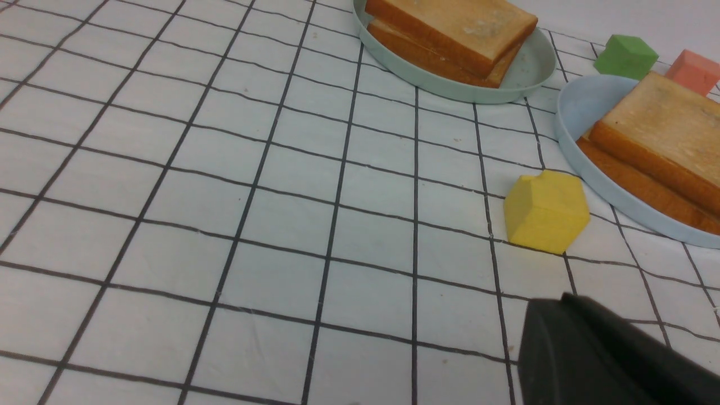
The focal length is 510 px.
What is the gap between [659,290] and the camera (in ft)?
1.11

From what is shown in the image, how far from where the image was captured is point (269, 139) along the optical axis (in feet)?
1.12

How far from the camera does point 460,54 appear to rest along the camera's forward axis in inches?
16.14

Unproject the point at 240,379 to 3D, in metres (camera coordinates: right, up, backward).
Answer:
(-0.053, -0.074, -0.221)

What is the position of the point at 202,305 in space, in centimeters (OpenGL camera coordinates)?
(-7.7, -4.6, -24.2)

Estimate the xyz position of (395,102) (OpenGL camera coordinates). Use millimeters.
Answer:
(26, 88, -418)

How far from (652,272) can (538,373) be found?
0.29 m

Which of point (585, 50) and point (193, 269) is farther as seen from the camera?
point (585, 50)

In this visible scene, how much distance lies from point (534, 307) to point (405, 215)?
216 millimetres

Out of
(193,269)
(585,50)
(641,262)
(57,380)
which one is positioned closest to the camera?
(57,380)

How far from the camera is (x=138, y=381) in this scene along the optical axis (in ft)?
0.69

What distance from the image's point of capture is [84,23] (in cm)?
38.1

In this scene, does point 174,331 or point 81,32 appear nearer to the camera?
point 174,331

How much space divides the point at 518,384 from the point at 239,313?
14.3 cm

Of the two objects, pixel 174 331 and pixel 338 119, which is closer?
pixel 174 331

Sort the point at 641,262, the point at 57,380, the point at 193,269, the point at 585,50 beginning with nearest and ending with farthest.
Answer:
1. the point at 57,380
2. the point at 193,269
3. the point at 641,262
4. the point at 585,50

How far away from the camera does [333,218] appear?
12.02 inches

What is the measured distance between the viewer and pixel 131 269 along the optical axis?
0.806 ft

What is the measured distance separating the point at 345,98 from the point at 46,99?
0.667 feet

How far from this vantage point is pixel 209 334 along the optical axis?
0.23 metres

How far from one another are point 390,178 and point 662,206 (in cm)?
20.0

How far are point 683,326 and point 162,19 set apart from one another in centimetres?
43.7

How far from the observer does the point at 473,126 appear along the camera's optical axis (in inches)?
16.61
